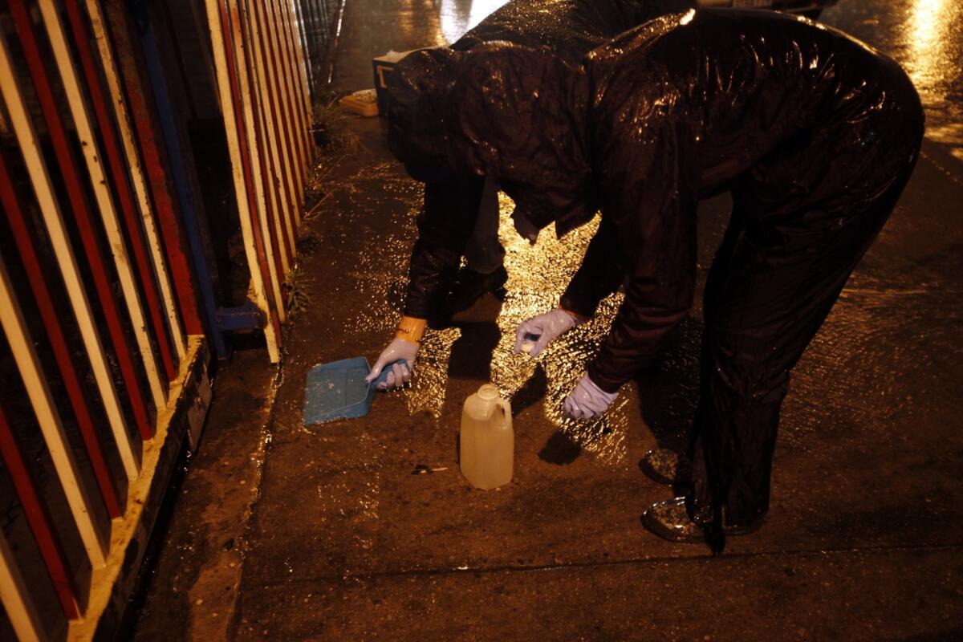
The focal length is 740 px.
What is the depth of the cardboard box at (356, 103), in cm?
622.3
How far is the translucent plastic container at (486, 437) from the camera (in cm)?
274.8
